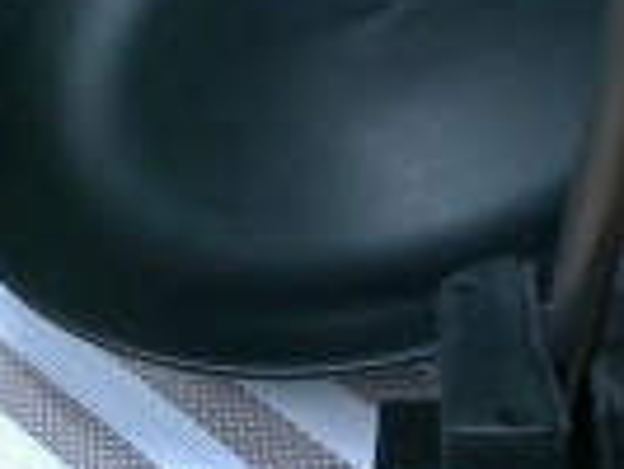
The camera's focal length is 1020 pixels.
Q: How far does the black plate at (x=363, y=16) lie from the point of view of this shot? (Unit: cm)
A: Estimated at 25.1 cm.
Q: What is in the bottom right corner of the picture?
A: Black gripper fingers
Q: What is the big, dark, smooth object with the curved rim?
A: It is a dark dish or pan.
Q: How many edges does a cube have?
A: Twelve edges
Q: For this image, is the spot at pixel (x=616, y=391) less than 10 cm away from the camera? (yes/no)
A: yes
Q: So how far is the spot at pixel (x=302, y=77) from the black plate at (x=363, y=16)? (Unit: cm)
A: Around 2.2 cm, point to point.
Q: Straight-line distance, the spot at pixel (x=396, y=236) to the spot at pixel (x=30, y=96)? (Unit: cm)
A: It's about 10.3 cm.
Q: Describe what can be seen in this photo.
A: A large, dark, rounded dish or pan fills most of the view, resting on a surface with pale and brownish patterned stripes. At the lower right are black gripper fingers, with a long, thin brownish object beside them running up the right edge.
